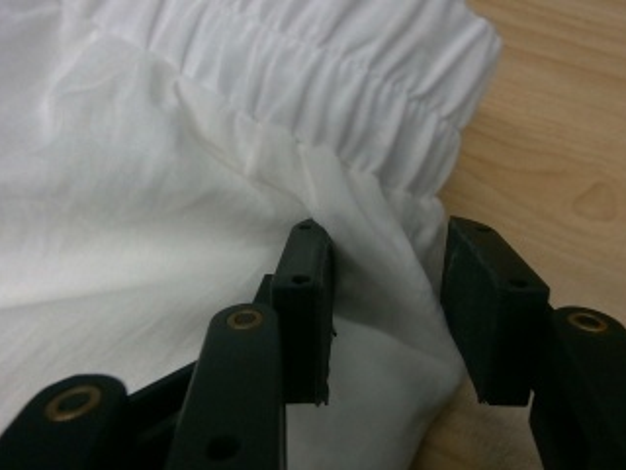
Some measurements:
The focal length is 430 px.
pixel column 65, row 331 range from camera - 9.8 cm
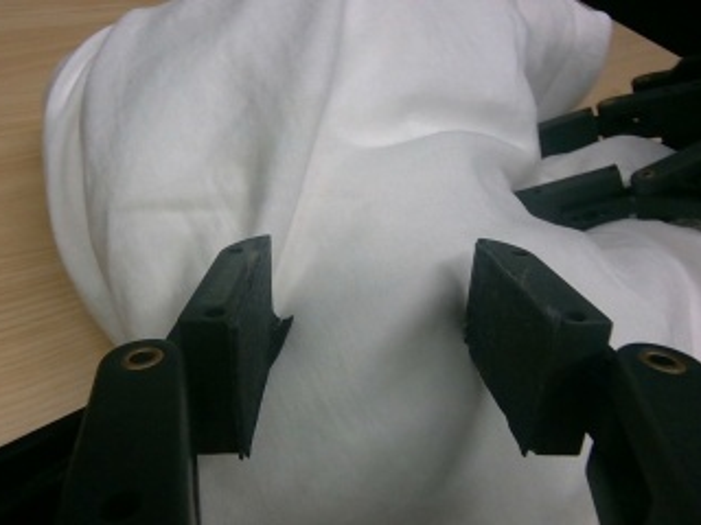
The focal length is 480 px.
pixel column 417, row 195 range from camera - 10.7 cm
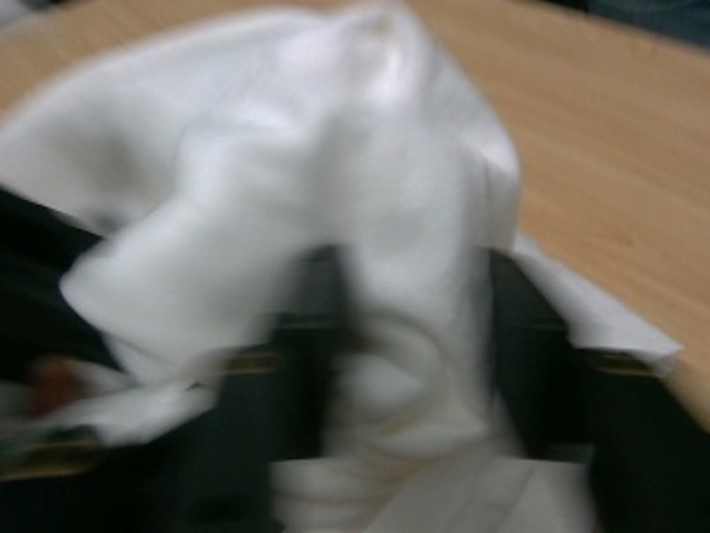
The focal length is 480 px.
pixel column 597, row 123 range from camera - 28.2 cm
